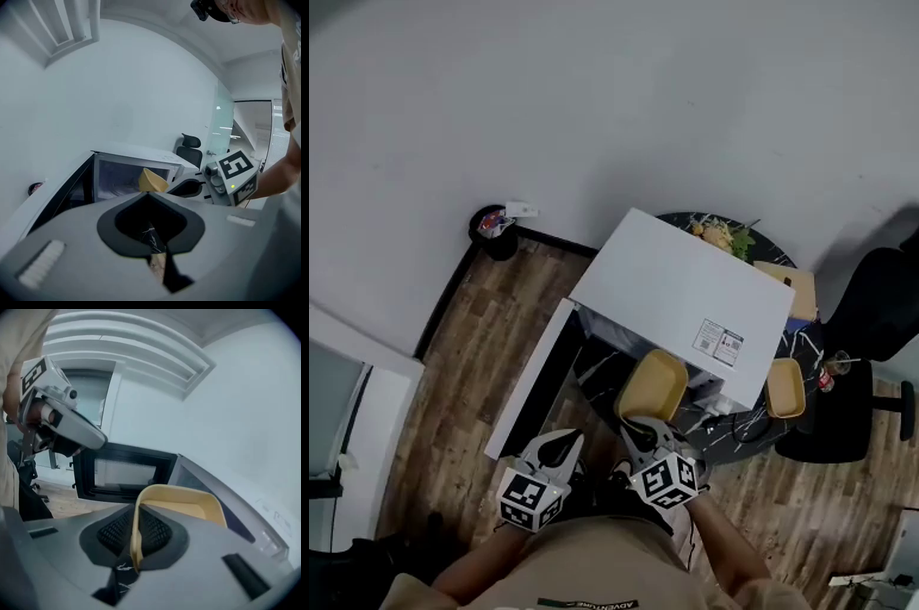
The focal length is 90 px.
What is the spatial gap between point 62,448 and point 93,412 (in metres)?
1.324

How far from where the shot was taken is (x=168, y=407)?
1123 millimetres

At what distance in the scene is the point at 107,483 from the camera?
0.296 metres

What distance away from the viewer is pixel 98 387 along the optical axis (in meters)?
0.922

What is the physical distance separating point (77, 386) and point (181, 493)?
5.535 feet

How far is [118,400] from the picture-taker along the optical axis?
897mm

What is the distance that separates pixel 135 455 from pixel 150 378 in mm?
1215

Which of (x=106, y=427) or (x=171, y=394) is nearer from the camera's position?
(x=106, y=427)

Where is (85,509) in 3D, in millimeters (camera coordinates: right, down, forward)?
(-743, 597, 792)

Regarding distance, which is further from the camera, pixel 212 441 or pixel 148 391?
pixel 148 391

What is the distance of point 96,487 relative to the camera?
28.3 cm

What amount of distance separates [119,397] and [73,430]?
110.3 centimetres

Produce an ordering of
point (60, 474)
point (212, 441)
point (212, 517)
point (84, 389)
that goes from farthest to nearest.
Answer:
point (60, 474) → point (84, 389) → point (212, 441) → point (212, 517)

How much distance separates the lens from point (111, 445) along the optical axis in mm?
238

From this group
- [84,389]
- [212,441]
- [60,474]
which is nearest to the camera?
[212,441]

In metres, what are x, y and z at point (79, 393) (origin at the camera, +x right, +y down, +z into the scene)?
(-0.987, -0.973, 0.846)

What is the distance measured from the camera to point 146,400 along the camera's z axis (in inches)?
39.44

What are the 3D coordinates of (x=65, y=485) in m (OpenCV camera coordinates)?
(-1.214, 0.385, 0.912)

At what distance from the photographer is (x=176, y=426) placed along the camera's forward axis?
125.7 cm

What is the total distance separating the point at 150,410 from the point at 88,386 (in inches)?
39.34

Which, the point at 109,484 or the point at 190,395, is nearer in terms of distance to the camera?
the point at 109,484

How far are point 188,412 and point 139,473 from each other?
1.122 meters

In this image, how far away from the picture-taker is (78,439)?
0.091 meters
